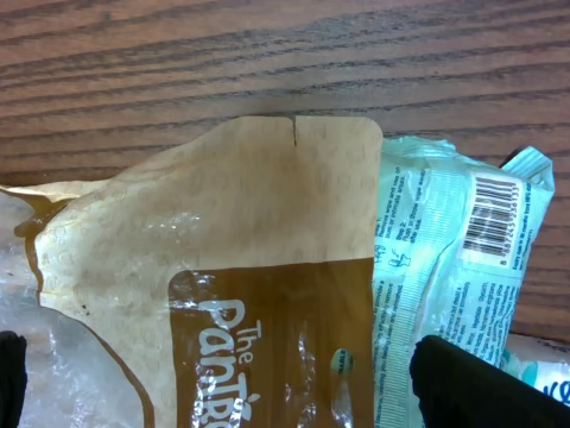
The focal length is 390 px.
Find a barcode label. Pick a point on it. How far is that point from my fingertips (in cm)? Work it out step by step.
Where the fingertips would meet: at (228, 354), depth ≈ 9.5 cm
Barcode label: at (498, 189), depth ≈ 12.0 cm
Forward = object depth - fingertip depth = 12.0 - 9.5 = 2.5 cm
Right of the fingertips ≈ 8.5 cm
Down from the fingertips ≈ -4.2 cm
Distance = sqrt(forward^2 + right^2 + down^2) = sqrt(2.5^2 + 8.5^2 + (-4.2)^2) = 9.8 cm
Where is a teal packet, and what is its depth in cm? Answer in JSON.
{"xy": [461, 206], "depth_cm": 12.1}
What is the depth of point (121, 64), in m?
0.156
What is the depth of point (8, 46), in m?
0.162
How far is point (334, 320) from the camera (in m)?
0.120
